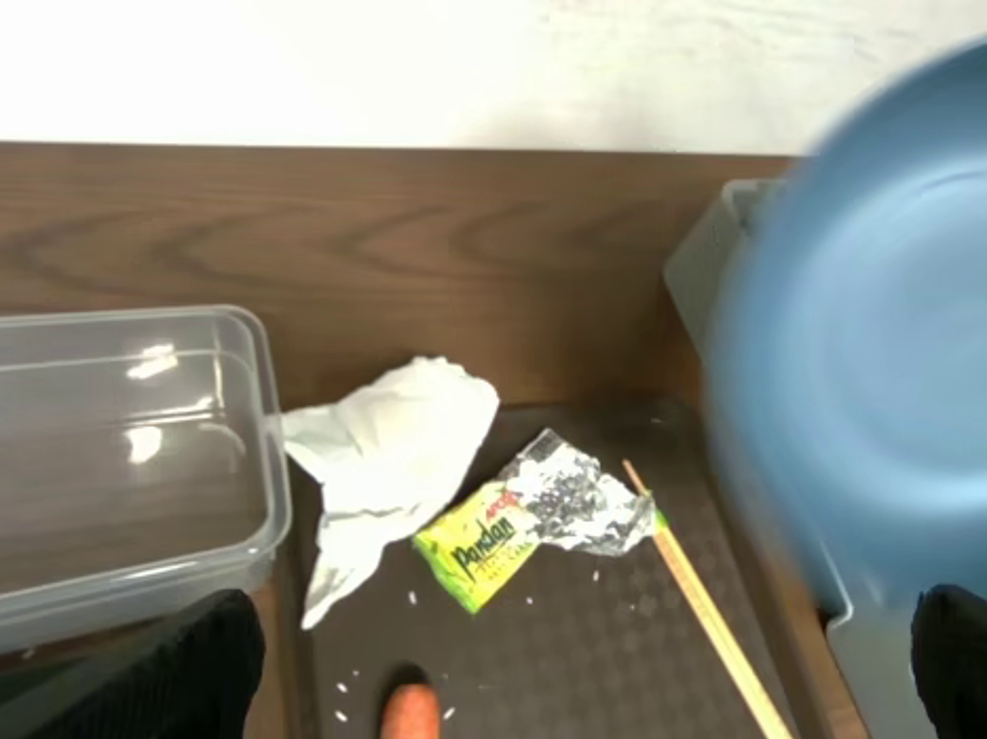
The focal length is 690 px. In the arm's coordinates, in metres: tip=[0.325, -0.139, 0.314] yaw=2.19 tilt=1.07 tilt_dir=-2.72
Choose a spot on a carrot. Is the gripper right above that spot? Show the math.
Carrot: at (411, 721)
Going straight down, the gripper lands: below the image
Error right in the image ≈ 0.014 m
Error up in the image ≈ 0.021 m
Image right, in the arm's axes = (cos(yaw), sin(yaw)) = (cos(2.19), sin(2.19)) = (-0.580, 0.814)
Image up, in the arm's axes = (-sin(yaw), cos(yaw)) = (-0.814, -0.580)
Move = error right · image right + error up · image up = 0.014 · (-0.580, 0.814) + 0.021 · (-0.814, -0.580) = (-0.025, -0.001) m
Goal = tip + move = (0.325, -0.139) + (-0.025, -0.001) = (0.300, -0.140) m
Length of the move = √((-0.025)² + (-0.001)²) = 0.025 m
Lined up (within 0.02 m)? 0.025 ≥ 0.02, so no
